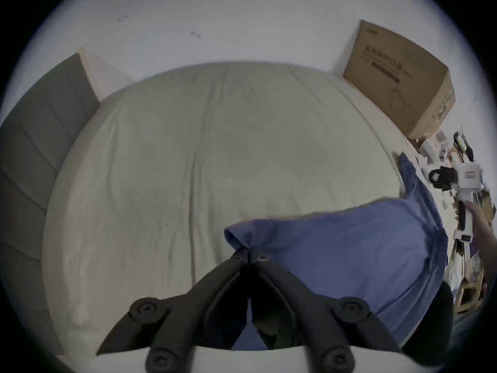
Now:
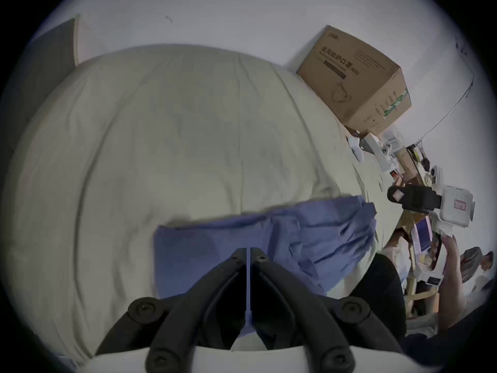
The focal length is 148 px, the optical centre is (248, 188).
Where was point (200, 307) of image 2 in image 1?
on the gripper
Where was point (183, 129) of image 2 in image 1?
hidden
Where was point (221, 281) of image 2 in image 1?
on the gripper
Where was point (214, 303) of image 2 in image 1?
on the gripper
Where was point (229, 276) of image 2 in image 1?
on the gripper
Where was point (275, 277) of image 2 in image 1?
on the gripper
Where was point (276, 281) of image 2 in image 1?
on the gripper
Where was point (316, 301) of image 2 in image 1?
on the gripper
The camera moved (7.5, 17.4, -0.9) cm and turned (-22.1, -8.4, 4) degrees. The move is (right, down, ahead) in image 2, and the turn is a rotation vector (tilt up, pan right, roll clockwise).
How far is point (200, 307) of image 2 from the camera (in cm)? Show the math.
In image 1: it moves with the camera, so can't triangulate
Estimated depth ≈ 4.6 cm
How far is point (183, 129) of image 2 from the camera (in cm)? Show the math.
In image 1: hidden, so can't triangulate
Estimated depth ≈ 22.9 cm
